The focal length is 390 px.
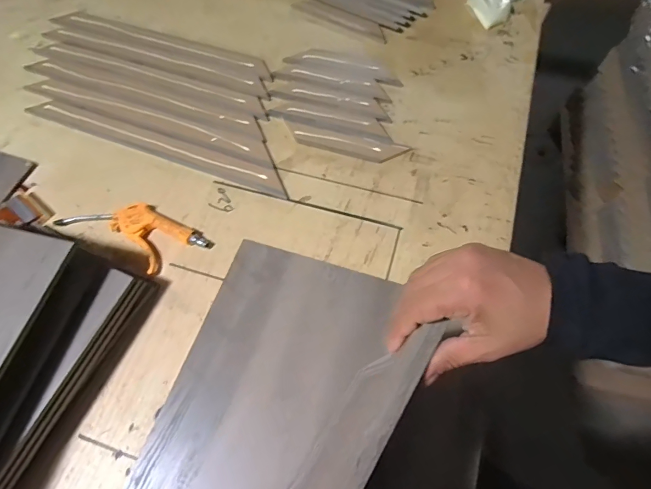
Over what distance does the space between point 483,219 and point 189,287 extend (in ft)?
1.44

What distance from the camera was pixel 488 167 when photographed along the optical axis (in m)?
0.61

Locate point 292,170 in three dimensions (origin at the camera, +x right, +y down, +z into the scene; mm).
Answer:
(-54, -121, 627)

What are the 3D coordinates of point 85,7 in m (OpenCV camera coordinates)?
(-0.529, -0.522, 0.853)

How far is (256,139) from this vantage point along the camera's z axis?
0.65 m

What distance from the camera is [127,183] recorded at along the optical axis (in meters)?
0.63

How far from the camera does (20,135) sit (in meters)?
0.68

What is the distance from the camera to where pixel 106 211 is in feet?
1.99

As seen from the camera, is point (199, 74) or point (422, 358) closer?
point (422, 358)

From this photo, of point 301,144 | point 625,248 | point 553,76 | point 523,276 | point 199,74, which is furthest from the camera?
point 553,76

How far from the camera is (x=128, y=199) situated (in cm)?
61.5

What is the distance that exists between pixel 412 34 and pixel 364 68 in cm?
13.3

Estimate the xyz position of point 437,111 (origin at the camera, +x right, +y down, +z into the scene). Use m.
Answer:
(0.194, -0.230, 0.673)

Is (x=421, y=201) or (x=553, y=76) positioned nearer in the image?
(x=421, y=201)

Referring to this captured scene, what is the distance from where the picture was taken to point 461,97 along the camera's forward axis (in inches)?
26.92

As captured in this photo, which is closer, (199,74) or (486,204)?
(486,204)

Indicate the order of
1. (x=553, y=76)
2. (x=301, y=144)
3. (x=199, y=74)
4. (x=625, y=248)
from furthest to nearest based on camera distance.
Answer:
(x=553, y=76)
(x=625, y=248)
(x=199, y=74)
(x=301, y=144)

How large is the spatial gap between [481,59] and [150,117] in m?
0.61

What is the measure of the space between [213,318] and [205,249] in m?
0.11

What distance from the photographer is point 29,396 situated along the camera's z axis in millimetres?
440

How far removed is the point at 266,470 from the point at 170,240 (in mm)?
342

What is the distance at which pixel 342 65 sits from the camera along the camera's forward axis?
2.328 feet

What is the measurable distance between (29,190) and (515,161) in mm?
786
